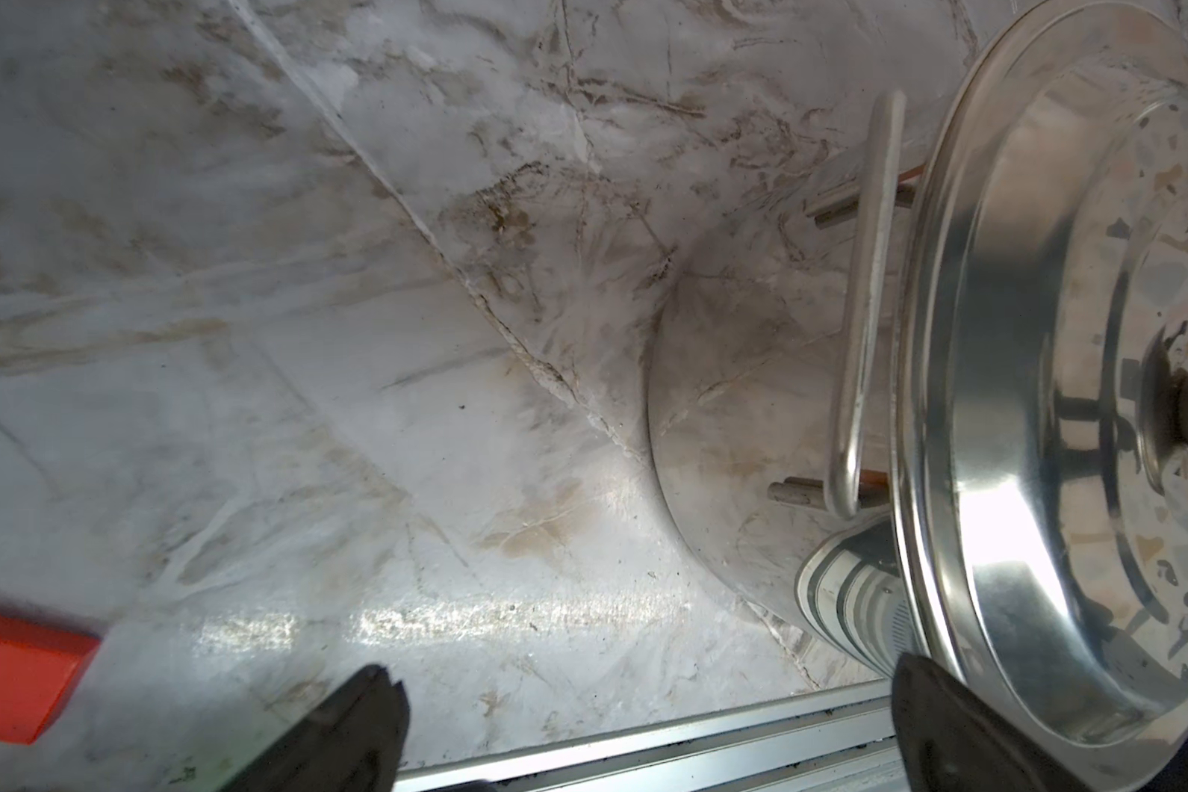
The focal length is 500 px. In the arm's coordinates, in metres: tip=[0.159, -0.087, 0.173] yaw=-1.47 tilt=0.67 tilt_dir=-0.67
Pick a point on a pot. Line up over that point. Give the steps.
Pot: at (983, 444)
Spot straight below the gripper: (483, 512)
Error right in the picture ≈ 0.090 m
Error up in the picture ≈ 0.040 m
Picture right, in the arm's axes = (cos(yaw), sin(yaw)) = (cos(-1.47), sin(-1.47)) = (0.101, -0.995)
Picture up, in the arm's axes = (-sin(yaw), cos(yaw)) = (0.995, 0.101)
Move = error right × picture right + error up × picture up = 0.090 × (0.101, -0.995) + 0.040 × (0.995, 0.101) = (0.049, -0.086) m
Target = tip + move = (0.159, -0.087) + (0.049, -0.086) = (0.208, -0.173) m
Distance to move = √(0.049² + (-0.086)²) = 0.099 m
Lined up to begin with (within 0.02 m)? 0.099 ≥ 0.02, so no
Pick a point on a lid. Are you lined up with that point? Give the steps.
Lid: at (1088, 397)
Spot straight below the gripper: (483, 512)
Error right in the picture ≈ 0.126 m
Error up in the picture ≈ 0.051 m
Picture right, in the arm's axes = (cos(yaw), sin(yaw)) = (cos(-1.47), sin(-1.47)) = (0.101, -0.995)
Picture up, in the arm's axes = (-sin(yaw), cos(yaw)) = (0.995, 0.101)
Move = error right × picture right + error up × picture up = 0.126 × (0.101, -0.995) + 0.051 × (0.995, 0.101) = (0.063, -0.120) m
Target = tip + move = (0.159, -0.087) + (0.063, -0.120) = (0.222, -0.207) m
Distance to move = √(0.063² + (-0.120)²) = 0.136 m
Lined up (within 0.02 m)? 0.136 ≥ 0.02, so no
